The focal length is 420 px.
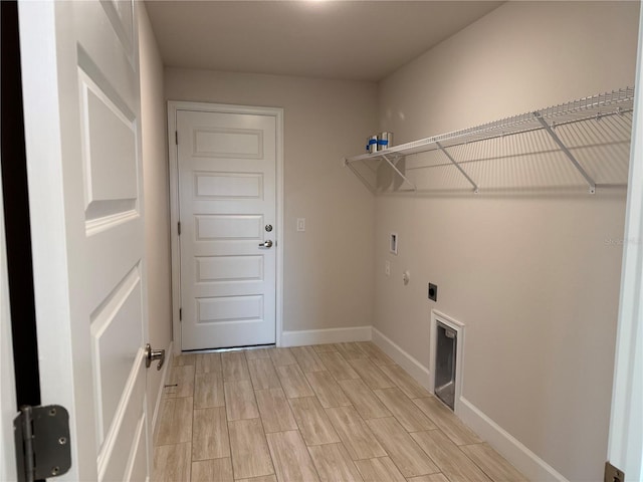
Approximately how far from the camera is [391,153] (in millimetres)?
3199

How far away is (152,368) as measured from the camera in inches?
95.9

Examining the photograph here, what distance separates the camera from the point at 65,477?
52 cm

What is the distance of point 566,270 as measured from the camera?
191cm

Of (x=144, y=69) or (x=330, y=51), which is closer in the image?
(x=144, y=69)

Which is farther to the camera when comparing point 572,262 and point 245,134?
point 245,134

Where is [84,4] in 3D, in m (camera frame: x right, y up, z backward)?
(-0.33, 0.33, -0.60)

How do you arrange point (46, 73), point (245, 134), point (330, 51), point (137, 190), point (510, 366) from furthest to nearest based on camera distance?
point (245, 134) > point (330, 51) > point (510, 366) > point (137, 190) > point (46, 73)

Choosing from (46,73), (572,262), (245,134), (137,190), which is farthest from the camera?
(245,134)

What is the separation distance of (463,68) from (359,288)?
219 centimetres

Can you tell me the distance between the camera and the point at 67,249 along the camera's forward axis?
498 millimetres

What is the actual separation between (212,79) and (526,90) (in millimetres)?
2509

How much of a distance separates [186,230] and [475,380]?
2.54 meters

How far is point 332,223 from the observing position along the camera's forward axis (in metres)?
3.96

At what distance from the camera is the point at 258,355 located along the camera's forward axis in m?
3.74

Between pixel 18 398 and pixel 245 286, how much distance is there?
135 inches

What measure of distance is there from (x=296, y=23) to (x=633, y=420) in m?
2.59

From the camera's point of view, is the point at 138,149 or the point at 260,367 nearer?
the point at 138,149

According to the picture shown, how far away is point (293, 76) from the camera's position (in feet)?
12.2

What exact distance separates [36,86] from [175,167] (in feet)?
10.7

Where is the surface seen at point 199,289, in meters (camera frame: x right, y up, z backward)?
(-1.08, -0.43, -3.75)

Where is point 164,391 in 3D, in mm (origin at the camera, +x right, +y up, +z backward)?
(-1104, -1055, -2980)

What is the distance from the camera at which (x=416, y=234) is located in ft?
10.6
